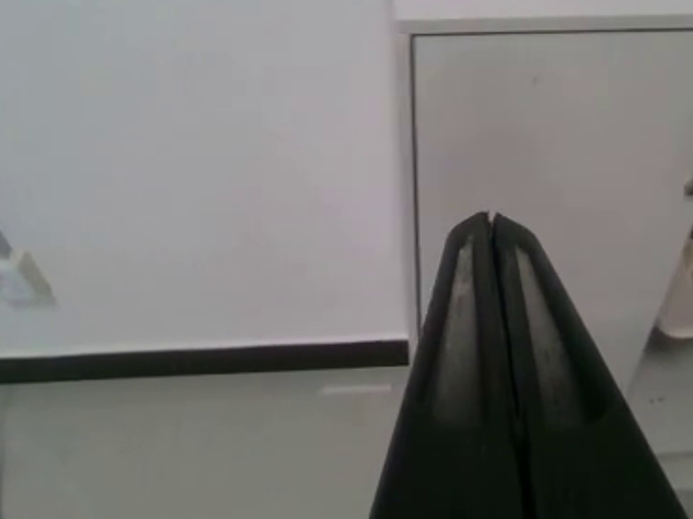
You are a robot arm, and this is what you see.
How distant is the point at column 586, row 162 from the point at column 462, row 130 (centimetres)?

9.8

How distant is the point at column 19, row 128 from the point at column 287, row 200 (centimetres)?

29.8

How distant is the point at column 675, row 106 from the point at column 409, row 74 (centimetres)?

18.2

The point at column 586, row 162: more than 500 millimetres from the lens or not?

No

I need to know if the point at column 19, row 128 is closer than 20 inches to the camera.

No

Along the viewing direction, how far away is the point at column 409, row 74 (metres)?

0.367

